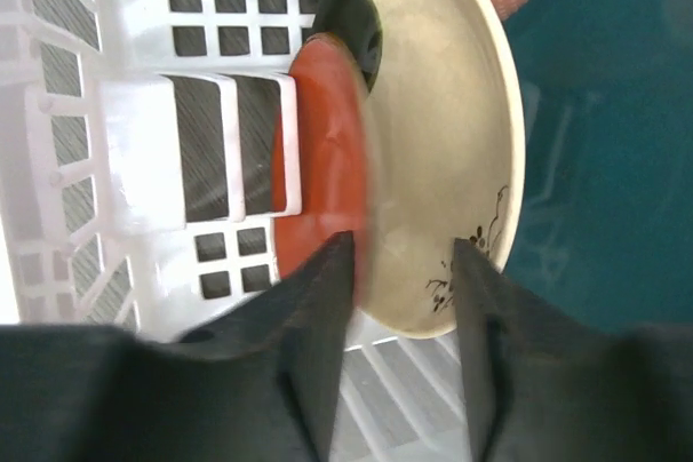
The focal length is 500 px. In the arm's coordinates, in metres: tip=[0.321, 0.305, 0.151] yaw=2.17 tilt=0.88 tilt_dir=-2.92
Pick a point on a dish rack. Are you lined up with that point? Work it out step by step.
Dish rack: at (85, 18)
Spot straight below the gripper: (349, 222)
Error right in the picture ≈ -0.091 m
Error up in the picture ≈ 0.076 m
Picture right, in the arm's axes = (cos(yaw), sin(yaw)) = (cos(2.17), sin(2.17)) = (-0.564, 0.826)
Picture up, in the arm's axes = (-sin(yaw), cos(yaw)) = (-0.826, -0.564)
Move = error right × picture right + error up × picture up = -0.091 × (-0.564, 0.826) + 0.076 × (-0.826, -0.564) = (-0.011, -0.118) m
Goal = tip + move = (0.321, 0.305) + (-0.011, -0.118) = (0.310, 0.187) m
Distance to move = √((-0.011)² + (-0.118)²) = 0.119 m
Lined up (within 0.02 m)? 0.119 ≥ 0.02, so no
